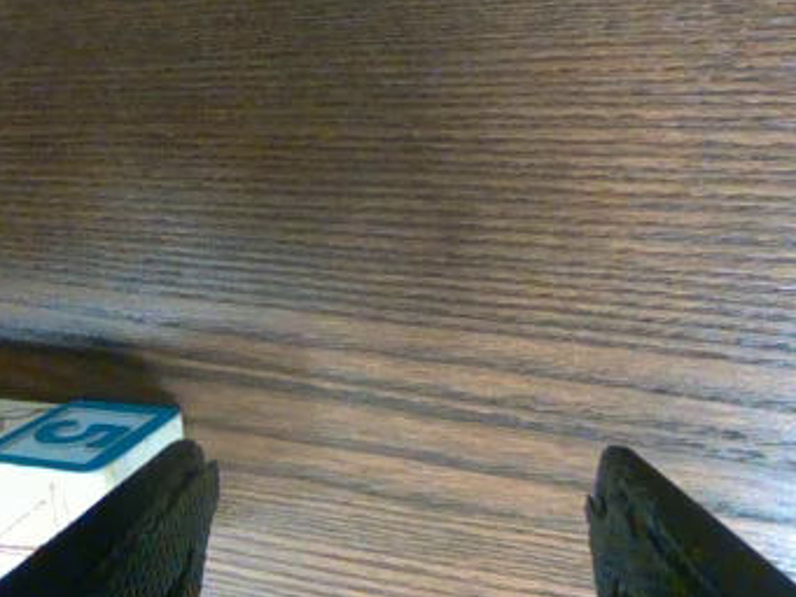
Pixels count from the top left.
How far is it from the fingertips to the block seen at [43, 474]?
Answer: about 3.1 inches
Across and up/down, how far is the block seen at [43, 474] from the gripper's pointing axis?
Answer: left: 2.6 inches, down: 1.2 inches
